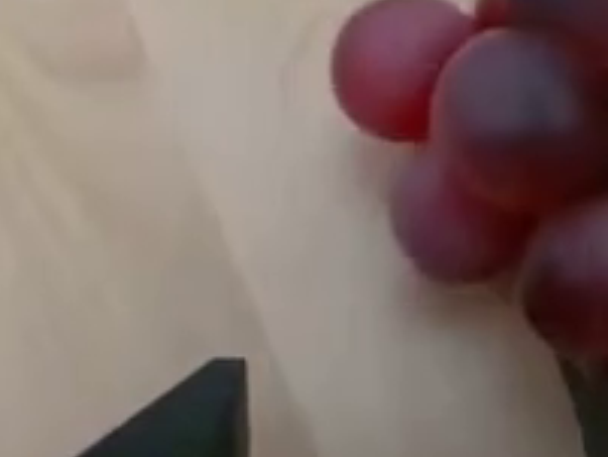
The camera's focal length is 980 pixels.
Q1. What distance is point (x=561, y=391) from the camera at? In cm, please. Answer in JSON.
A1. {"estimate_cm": 13}

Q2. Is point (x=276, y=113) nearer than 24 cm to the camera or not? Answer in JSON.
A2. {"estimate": true}

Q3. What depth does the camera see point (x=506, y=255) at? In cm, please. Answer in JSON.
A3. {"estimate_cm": 12}

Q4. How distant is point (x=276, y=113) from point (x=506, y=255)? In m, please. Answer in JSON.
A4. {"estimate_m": 0.04}

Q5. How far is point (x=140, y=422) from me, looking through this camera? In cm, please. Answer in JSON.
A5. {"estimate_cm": 9}

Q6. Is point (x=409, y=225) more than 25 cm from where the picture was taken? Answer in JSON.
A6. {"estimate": false}

